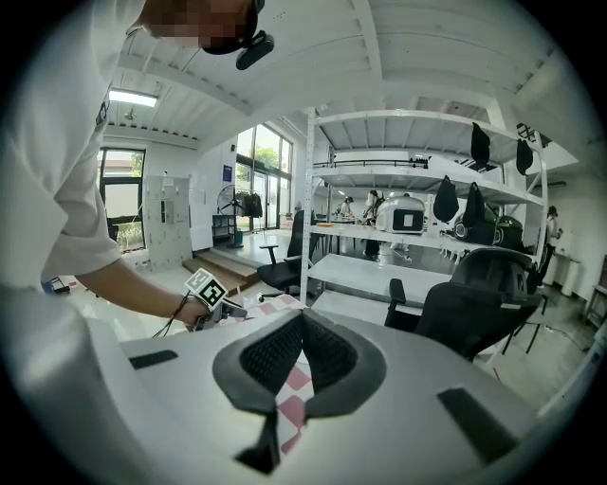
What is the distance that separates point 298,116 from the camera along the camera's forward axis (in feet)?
14.67

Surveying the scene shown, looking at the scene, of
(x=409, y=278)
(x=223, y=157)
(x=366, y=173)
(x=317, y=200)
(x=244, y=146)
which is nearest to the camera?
(x=366, y=173)

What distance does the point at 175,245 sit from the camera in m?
2.27

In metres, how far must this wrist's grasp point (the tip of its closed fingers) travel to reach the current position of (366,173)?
0.96

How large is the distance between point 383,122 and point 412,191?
702 millimetres

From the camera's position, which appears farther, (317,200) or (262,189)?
(317,200)

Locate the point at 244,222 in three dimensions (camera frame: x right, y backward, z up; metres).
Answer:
(-1.927, -4.421, 0.601)

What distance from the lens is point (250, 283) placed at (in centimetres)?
197.0

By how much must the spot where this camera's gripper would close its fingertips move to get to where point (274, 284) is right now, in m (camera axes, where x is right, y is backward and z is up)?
(-0.265, -1.181, -0.358)

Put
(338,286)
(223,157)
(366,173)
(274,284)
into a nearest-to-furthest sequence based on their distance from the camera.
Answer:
(366,173) < (274,284) < (338,286) < (223,157)

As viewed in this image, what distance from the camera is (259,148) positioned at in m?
4.24

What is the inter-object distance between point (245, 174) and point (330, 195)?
12.009ft

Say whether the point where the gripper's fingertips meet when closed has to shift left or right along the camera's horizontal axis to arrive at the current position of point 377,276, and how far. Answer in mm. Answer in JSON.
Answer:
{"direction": "right", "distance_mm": 606}

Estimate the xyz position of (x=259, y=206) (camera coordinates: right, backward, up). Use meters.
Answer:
(-1.342, -4.168, 1.021)

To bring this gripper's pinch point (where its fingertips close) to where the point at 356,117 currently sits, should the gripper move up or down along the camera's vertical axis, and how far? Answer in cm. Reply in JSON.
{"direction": "up", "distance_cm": 89.6}

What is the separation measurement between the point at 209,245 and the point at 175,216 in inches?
38.18

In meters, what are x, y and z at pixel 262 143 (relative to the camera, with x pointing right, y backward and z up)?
(-1.433, -4.296, 3.364)

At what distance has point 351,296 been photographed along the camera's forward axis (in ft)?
5.10

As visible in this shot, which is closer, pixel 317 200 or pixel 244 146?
pixel 244 146

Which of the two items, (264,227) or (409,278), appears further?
(264,227)

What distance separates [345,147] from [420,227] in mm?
1080

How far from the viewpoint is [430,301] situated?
0.34 metres

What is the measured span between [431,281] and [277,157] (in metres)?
5.84

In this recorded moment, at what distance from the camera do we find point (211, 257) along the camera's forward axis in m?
2.52

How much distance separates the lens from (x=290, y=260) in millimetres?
1228

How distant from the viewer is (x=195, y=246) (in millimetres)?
2641

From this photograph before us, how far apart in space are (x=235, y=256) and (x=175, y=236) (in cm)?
130.4
